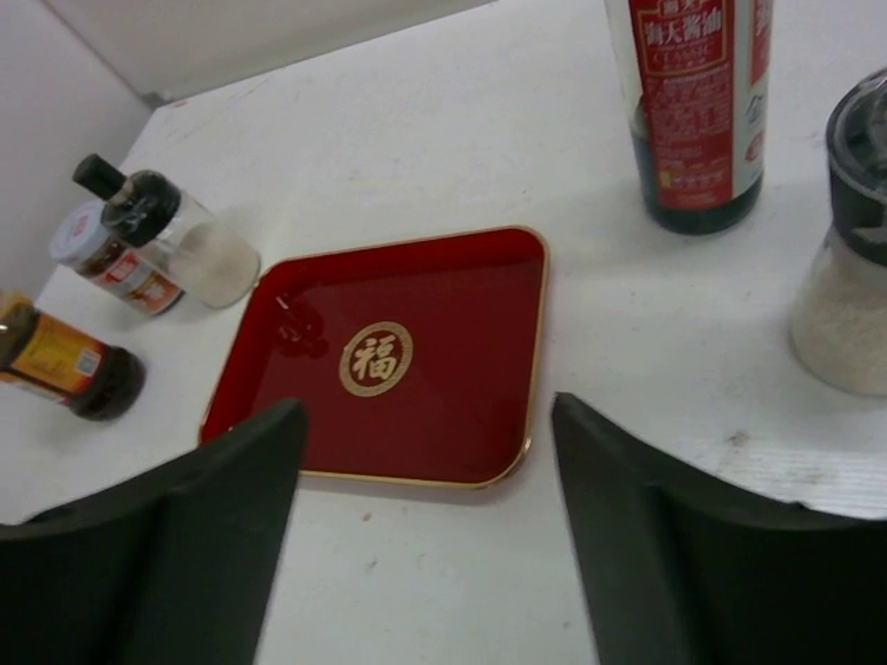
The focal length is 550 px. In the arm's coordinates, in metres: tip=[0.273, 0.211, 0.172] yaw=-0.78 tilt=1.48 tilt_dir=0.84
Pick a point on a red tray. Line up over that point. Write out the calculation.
Red tray: pixel (405, 345)
Where the gripper would land: (570, 535)
Gap right in the image ~ -0.091 m
Gap up in the image ~ 0.130 m
Image right, in the arm's axes = (cos(yaw), sin(yaw)) = (cos(-0.78), sin(-0.78)) = (0.711, -0.703)
Image up, in the arm's axes = (-sin(yaw), cos(yaw)) = (0.703, 0.711)
Move = gap right * image right + gap up * image up = -0.091 * (0.711, -0.703) + 0.130 * (0.703, 0.711) = (0.027, 0.156) m
Goal = tip + move = (0.273, 0.211) + (0.027, 0.156) = (0.300, 0.367) m
Length of the move = sqrt(0.027**2 + 0.156**2) = 0.158 m
Lined up to begin with (within 0.02 m)? 0.158 >= 0.02, so no
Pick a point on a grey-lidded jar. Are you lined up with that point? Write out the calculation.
Grey-lidded jar: pixel (839, 315)
Where the gripper would land: (570, 535)
Gap right in the image ~ 0.130 m
Gap up in the image ~ 0.058 m
Image right, in the arm's axes = (cos(yaw), sin(yaw)) = (cos(-0.78), sin(-0.78)) = (0.711, -0.703)
Image up, in the arm's axes = (-sin(yaw), cos(yaw)) = (0.703, 0.711)
Move = gap right * image right + gap up * image up = 0.130 * (0.711, -0.703) + 0.058 * (0.703, 0.711) = (0.133, -0.050) m
Goal = tip + move = (0.273, 0.211) + (0.133, -0.050) = (0.406, 0.161) m
Length of the move = sqrt(0.133**2 + (-0.050)**2) = 0.142 m
Lined up (within 0.02 m)? 0.142 >= 0.02, so no
